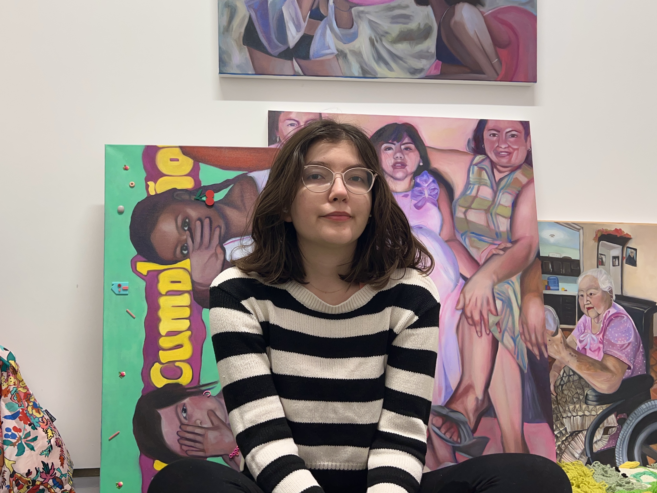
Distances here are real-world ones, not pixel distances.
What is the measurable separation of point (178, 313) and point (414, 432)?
0.80m

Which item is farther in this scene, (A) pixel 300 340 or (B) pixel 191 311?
(B) pixel 191 311

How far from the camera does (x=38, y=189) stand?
1.51 meters

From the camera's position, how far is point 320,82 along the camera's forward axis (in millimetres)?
1579

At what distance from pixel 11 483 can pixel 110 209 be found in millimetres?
770

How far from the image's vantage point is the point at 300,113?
1551 millimetres

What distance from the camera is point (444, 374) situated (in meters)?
1.51

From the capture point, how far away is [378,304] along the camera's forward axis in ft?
3.51

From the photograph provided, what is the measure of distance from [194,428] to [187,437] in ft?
0.11

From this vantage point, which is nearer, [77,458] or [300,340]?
[300,340]

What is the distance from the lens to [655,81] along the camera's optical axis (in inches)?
67.7

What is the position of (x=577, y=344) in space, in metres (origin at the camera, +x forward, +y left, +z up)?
(1.60, -0.83, -0.33)

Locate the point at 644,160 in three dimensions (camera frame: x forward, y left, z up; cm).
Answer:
(172, -114, 31)

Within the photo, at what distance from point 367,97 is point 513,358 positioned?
97 cm

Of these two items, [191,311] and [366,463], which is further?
[191,311]

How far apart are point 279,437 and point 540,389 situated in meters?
0.97

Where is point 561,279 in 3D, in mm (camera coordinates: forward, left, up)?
(1620, -788, -111)

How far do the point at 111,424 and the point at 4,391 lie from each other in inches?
11.8

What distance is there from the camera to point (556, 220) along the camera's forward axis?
5.41 ft

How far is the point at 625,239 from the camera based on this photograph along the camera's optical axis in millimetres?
1675

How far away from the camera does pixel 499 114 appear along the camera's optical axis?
1641mm
